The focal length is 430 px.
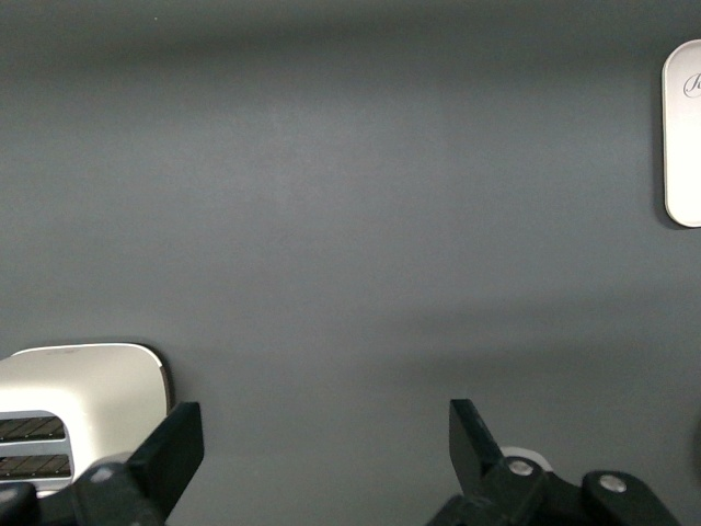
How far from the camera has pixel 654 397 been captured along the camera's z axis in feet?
1.818

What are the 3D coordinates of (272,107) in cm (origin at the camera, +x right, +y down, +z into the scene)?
(-10.4, -20.2, 53.6)

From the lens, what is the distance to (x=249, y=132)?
54.1cm

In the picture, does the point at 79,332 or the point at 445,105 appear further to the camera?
the point at 79,332

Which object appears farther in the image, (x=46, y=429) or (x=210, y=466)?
(x=210, y=466)

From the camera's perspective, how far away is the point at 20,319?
58.5 cm

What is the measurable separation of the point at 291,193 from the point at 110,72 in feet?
0.920

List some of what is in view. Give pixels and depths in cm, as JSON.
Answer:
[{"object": "appliance", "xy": [77, 384], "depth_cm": 43.9}]

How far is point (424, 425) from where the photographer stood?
1.883 feet

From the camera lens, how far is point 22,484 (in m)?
0.100

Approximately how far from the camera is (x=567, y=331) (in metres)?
0.550

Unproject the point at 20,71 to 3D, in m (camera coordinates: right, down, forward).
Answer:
(-0.432, -0.254, 0.546)

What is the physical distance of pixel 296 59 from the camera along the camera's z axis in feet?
1.733

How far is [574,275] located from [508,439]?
0.775 ft

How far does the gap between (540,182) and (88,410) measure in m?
0.573

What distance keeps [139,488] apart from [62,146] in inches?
23.43

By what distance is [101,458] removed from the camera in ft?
1.438

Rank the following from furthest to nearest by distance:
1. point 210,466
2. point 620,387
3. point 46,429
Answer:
point 210,466 → point 620,387 → point 46,429
